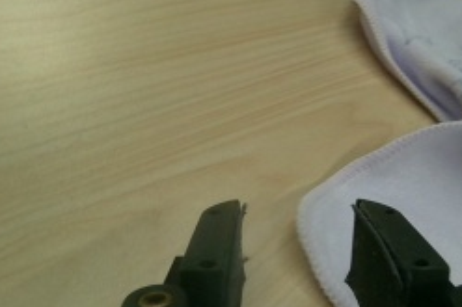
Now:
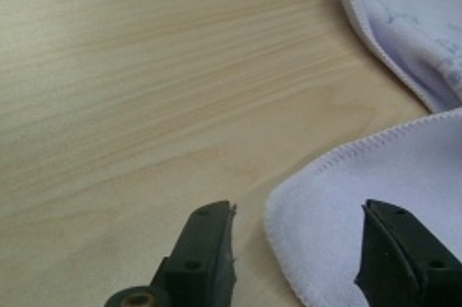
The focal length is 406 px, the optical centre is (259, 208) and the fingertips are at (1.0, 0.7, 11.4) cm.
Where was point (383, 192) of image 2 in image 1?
[400, 202]
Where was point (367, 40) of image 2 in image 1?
[386, 59]
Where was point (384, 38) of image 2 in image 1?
[401, 58]
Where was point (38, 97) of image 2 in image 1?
[88, 107]
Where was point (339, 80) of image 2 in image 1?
[360, 97]
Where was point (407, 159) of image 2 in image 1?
[419, 170]
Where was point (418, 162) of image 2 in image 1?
[430, 174]
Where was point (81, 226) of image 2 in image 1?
[129, 224]
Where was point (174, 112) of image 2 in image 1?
[209, 123]
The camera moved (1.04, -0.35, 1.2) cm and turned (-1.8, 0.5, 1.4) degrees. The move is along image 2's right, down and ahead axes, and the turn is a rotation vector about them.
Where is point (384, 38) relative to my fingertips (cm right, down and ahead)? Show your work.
Match in image 1: (401, 58)
Lens distortion: small
With the camera's turn undone = (401, 58) rotated by (1.8, -0.5, -1.4) degrees = (395, 40)
Shift in x = 395 - 384 = 11 px
Pixels from centre = 395 - 259 = 136 px
Depth = (focal length · move right - pixels from centre · move ahead) / shift = (406 · 1.04 - 136 · 1.2) / 11 = (422.24 - 163.2) / 11 = 259.04 / 11 = 23.5 cm
Right of the camera ≈ 7.3 cm
Down from the camera ≈ -10.0 cm
Offset = (right, down, depth) - fingertips = (7.3, -10.0, 23.5) - (1.0, 0.7, 11.4) = (6.3, -10.7, 12.1) cm
If I closed now, would that point be between the fingertips? no
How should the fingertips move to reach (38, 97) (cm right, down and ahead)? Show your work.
Match in image 1: (88, 107)
Lens distortion: small
With the camera's turn undone = (88, 107) rotated by (1.8, -0.5, -1.4) degrees = (80, 97)
Shift in x = 80 - 38 = 42 px
Pixels from centre = 80 - 259 = -179 px
Depth = (focal length · move right - pixels from centre · move ahead) / shift = (406 · 1.04 - (-179) · 1.2) / 42 = (422.24 - (-214.8)) / 42 = 637.04 / 42 = 15.2 cm
Right of the camera = (x - centre x) · depth / focal length = (38 - 259) · 15.2 / 406 = -8.3 cm
Down from the camera = (y - centre y) · depth / focal length = (97 - 208) · 15.2 / 406 = -4.2 cm
Offset = (right, down, depth) - fingertips = (-8.3, -4.2, 15.2) - (1.0, 0.7, 11.4) = (-9.3, -4.9, 3.8) cm
If I closed now, would that point be between the fingertips? no
